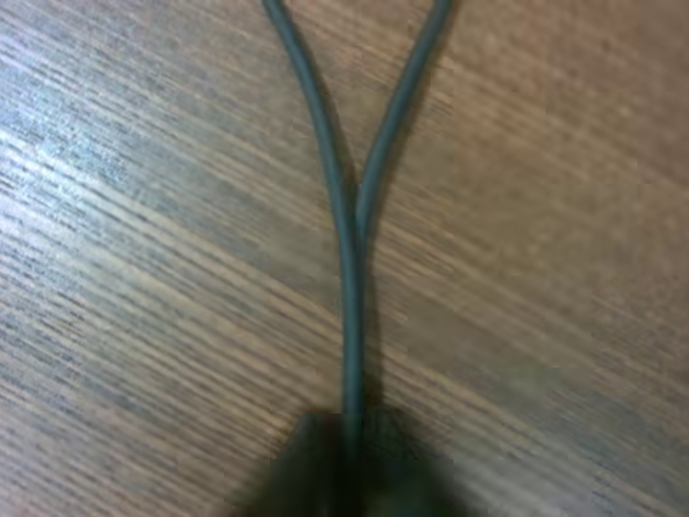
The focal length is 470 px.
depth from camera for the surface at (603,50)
0.116 meters

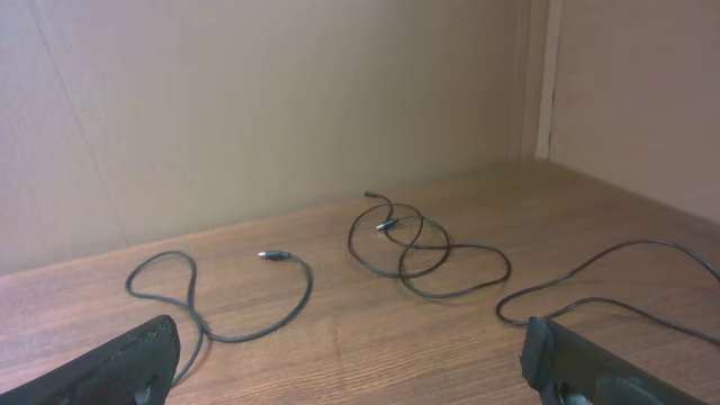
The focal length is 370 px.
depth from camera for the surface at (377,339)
0.343 meters

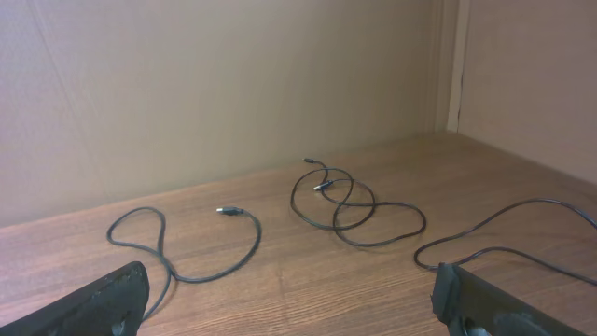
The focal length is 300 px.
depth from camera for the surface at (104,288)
0.073 meters

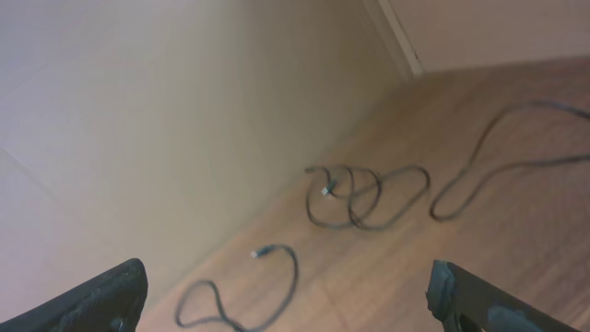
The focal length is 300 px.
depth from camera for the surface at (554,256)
0.250 meters

